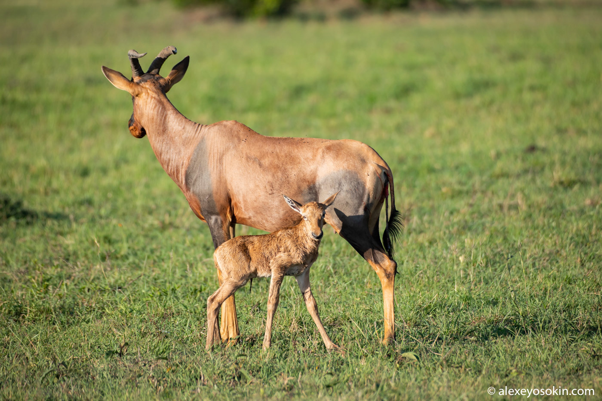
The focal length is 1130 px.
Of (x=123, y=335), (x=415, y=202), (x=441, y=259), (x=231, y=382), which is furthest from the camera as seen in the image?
(x=415, y=202)

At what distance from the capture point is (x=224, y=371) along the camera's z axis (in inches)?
350

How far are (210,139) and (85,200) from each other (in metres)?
8.94

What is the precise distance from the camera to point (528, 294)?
37.9 ft

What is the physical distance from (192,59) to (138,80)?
26.8 m

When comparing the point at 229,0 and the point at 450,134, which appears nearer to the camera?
the point at 450,134

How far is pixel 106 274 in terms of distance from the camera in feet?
44.0

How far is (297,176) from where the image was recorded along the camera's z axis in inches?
397

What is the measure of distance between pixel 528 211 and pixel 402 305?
5.67m

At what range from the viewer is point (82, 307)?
1191 cm

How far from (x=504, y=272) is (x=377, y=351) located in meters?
3.60

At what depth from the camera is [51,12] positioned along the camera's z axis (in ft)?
189

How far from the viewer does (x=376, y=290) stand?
12.3m

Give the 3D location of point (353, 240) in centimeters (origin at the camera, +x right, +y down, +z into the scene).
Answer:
(46, 35, 991)

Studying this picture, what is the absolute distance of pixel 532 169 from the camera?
20359mm

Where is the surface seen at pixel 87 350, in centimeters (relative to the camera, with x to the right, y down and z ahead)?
(-186, 130, 984)

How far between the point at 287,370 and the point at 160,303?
3277mm

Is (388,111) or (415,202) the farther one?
(388,111)

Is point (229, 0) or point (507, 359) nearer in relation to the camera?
point (507, 359)

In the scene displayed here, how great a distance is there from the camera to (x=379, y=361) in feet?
29.7

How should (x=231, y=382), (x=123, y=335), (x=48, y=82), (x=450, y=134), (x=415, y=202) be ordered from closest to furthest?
(x=231, y=382) < (x=123, y=335) < (x=415, y=202) < (x=450, y=134) < (x=48, y=82)

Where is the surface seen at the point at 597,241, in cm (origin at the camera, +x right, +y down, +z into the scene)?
(367, 51, 1405)

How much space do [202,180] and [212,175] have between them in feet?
0.38
